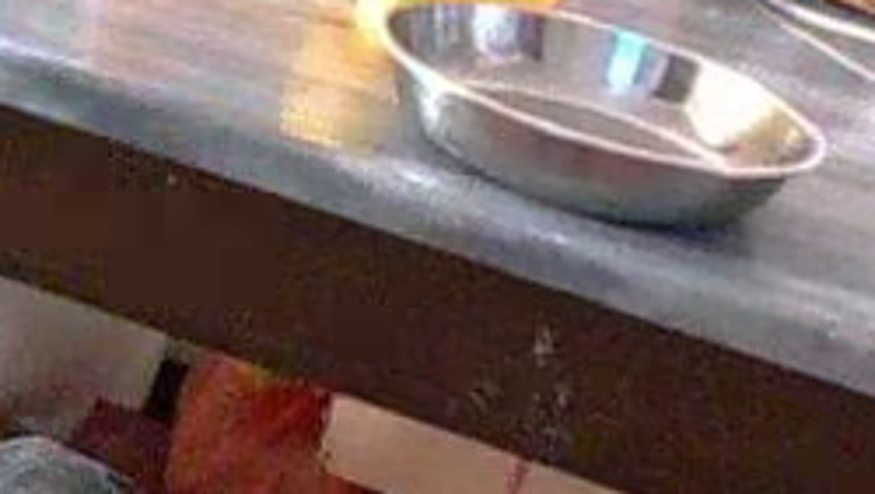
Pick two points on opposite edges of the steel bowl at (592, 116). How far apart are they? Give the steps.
Physical span ≈ 13.0 cm
Edges: (393, 60), (793, 174)
Apparent span = √((793 − 393)² + (174 − 60)²) = 416 px
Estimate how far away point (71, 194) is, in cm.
49.6
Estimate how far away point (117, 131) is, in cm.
45.0
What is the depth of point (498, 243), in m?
0.44
